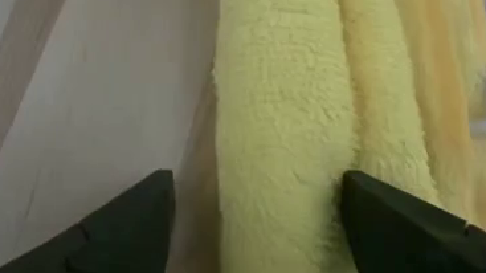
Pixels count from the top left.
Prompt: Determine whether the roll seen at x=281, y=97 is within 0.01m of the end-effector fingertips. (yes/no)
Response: No

